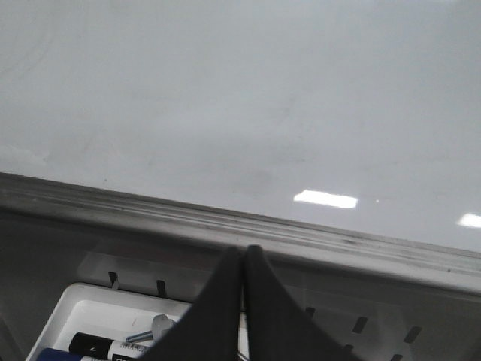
Q1. What's the along-axis gap between the gripper tips and the marker at (x=87, y=345)? Measure in centimetres. No need to be exact.
A1. 13

Q2. How far must you still advance to be level with the small white tray at (x=87, y=308)? Measure in centimetres. No need to be exact.
A2. 15

Q3. Give me the side offset to the small white tray at (x=87, y=308), measured from the fingertips. Measure in centimetres. No need to be exact.
A3. left by 13

Q4. I need to point straight at the marker at (x=87, y=345). How much left/right, how much up/down? Measure in centimetres. No need to be exact.
A4. left by 12; down by 16

